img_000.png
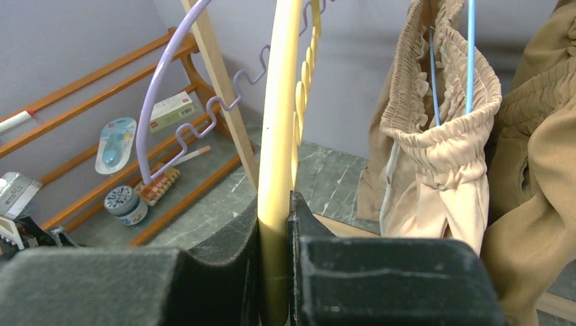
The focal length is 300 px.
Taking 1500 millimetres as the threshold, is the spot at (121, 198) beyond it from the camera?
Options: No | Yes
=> No
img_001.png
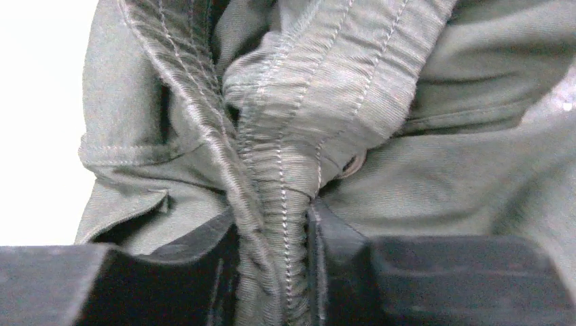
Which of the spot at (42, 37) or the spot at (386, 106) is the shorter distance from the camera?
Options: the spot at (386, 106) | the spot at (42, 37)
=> the spot at (386, 106)
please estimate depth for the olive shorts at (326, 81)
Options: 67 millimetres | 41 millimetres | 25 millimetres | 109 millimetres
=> 109 millimetres
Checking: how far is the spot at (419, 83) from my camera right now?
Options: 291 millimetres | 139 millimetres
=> 139 millimetres
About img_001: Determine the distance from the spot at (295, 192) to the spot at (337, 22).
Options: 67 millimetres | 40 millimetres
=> 67 millimetres
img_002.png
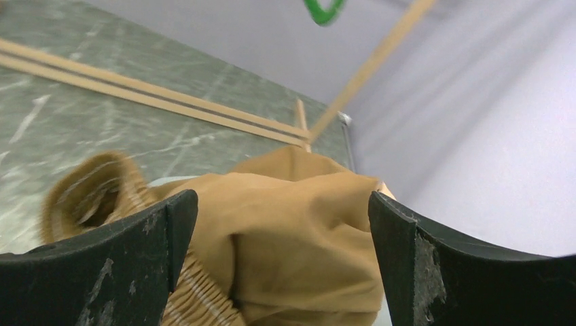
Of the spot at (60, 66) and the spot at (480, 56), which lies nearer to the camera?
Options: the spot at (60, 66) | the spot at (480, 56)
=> the spot at (60, 66)
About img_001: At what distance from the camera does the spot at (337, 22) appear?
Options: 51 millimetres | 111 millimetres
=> 111 millimetres
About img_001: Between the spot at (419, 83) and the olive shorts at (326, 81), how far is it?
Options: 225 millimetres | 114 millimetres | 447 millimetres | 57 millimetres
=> 57 millimetres
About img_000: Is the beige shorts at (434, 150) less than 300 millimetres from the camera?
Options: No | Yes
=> Yes
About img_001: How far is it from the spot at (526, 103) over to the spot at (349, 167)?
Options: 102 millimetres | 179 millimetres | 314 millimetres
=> 102 millimetres
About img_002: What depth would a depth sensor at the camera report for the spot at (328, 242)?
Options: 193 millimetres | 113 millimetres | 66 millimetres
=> 193 millimetres
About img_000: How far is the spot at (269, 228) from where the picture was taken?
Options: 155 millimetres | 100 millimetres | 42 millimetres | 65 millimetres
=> 100 millimetres
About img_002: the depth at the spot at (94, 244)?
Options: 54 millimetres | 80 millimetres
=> 80 millimetres
